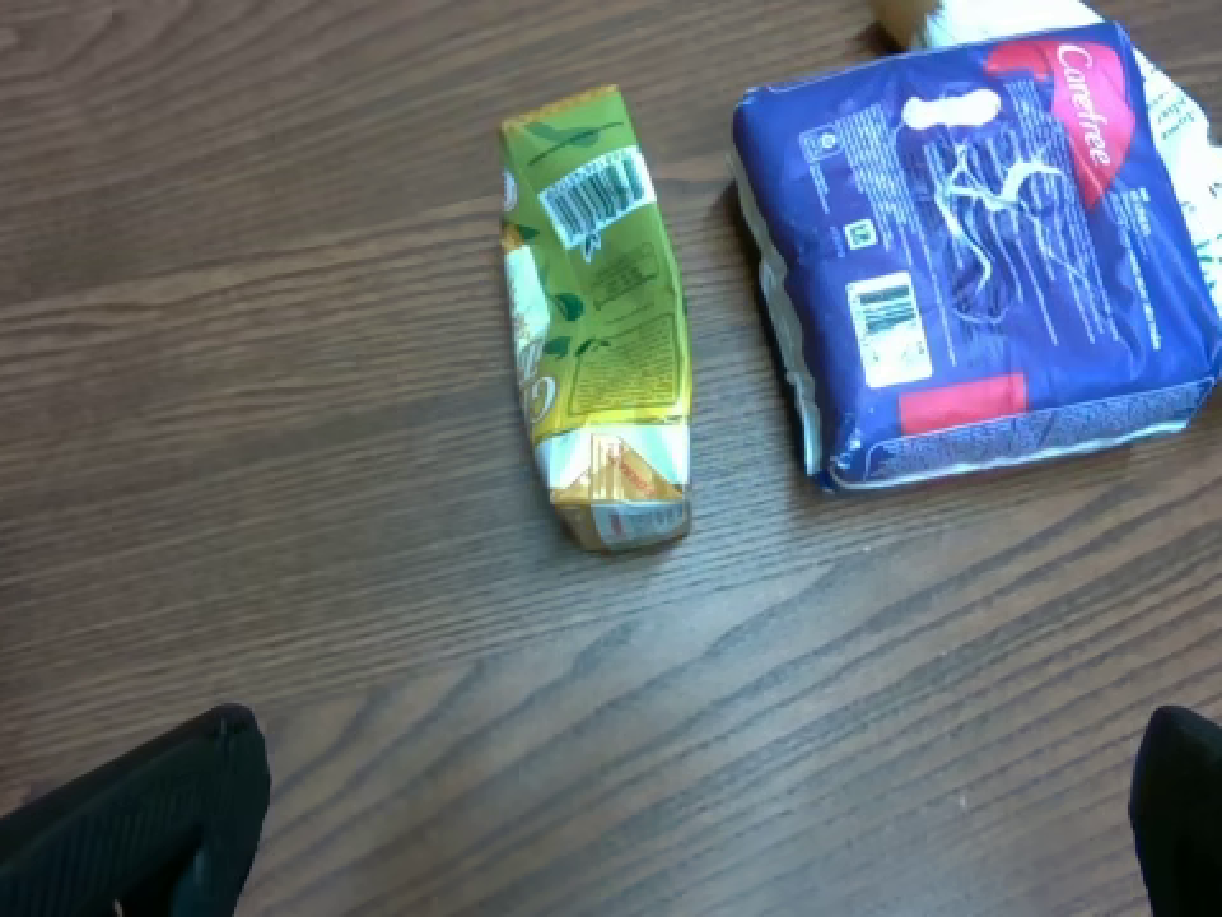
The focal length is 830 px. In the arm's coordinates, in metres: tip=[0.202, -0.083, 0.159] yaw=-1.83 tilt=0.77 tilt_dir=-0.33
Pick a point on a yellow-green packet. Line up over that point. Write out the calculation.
Yellow-green packet: at (594, 284)
Going straight down, the gripper lands at: (646, 733)
Gap right in the picture ≈ -0.019 m
Gap up in the picture ≈ 0.130 m
Picture right, in the arm's axes = (cos(yaw), sin(yaw)) = (cos(-1.83), sin(-1.83)) = (-0.256, -0.967)
Picture up, in the arm's axes = (-sin(yaw), cos(yaw)) = (0.967, -0.256)
Move = gap right · picture right + gap up · picture up = -0.019 · (-0.256, -0.967) + 0.130 · (0.967, -0.256) = (0.131, -0.015) m
New position = tip + move = (0.202, -0.083) + (0.131, -0.015) = (0.333, -0.098) m
Length of the move = √(0.131² + (-0.015)²) = 0.132 m
Lined up before the move (within 0.02 m)? 0.132 ≥ 0.02, so no
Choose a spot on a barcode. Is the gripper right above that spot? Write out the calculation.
Barcode: at (607, 189)
Going straight down, the gripper lands at: (646, 733)
Gap right in the picture ≈ -0.016 m
Gap up in the picture ≈ 0.152 m
Picture right, in the arm's axes = (cos(yaw), sin(yaw)) = (cos(-1.83), sin(-1.83)) = (-0.256, -0.967)
Picture up, in the arm's axes = (-sin(yaw), cos(yaw)) = (0.967, -0.256)
Move = gap right · picture right + gap up · picture up = -0.016 · (-0.256, -0.967) + 0.152 · (0.967, -0.256) = (0.151, -0.023) m
New position = tip + move = (0.202, -0.083) + (0.151, -0.023) = (0.353, -0.106) m
Length of the move = √(0.151² + (-0.023)²) = 0.153 m
Lined up (within 0.02 m)? 0.153 ≥ 0.02, so no
